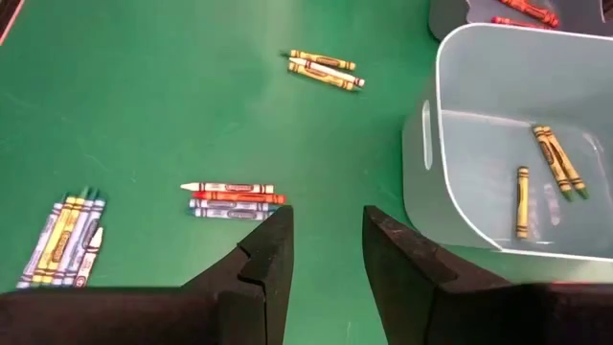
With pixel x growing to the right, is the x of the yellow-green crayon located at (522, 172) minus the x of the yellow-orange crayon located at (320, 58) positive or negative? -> positive
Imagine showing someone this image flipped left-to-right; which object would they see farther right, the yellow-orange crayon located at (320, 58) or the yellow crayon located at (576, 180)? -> the yellow-orange crayon
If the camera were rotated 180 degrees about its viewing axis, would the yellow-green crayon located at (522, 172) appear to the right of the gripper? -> no
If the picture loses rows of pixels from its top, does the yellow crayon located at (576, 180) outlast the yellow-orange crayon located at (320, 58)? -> yes
